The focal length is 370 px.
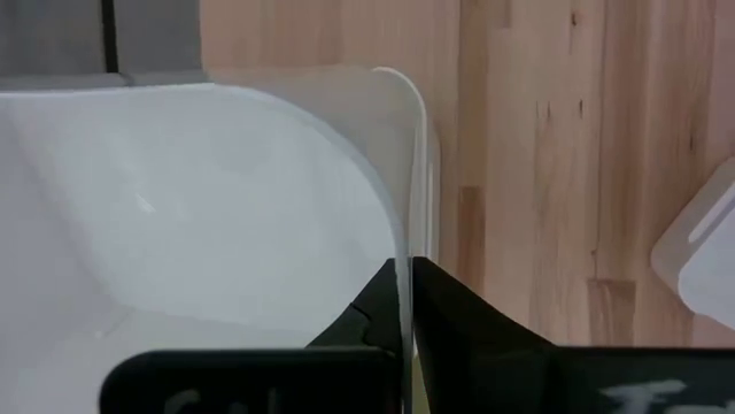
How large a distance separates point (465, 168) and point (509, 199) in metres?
0.052

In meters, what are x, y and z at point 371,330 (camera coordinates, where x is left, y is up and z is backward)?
(0.000, -0.021, -0.065)

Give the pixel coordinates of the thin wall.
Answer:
(404,231)

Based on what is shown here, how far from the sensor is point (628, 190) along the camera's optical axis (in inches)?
12.90

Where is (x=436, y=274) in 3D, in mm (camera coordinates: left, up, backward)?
(-16, -16, -93)

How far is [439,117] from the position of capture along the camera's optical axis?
37.8 cm

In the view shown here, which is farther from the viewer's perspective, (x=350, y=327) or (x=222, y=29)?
(x=222, y=29)

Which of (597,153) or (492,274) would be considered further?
(492,274)

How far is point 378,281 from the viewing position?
8.8 centimetres

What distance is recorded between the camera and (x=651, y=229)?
325mm

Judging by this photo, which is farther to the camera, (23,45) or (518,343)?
(23,45)

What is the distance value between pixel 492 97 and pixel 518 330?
33.5 cm

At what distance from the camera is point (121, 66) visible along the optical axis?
1577mm

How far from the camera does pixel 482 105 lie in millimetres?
362

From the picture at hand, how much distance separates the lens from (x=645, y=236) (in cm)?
32.6

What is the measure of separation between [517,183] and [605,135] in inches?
3.35

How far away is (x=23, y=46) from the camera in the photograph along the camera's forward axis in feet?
5.783

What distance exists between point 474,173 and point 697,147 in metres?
0.182
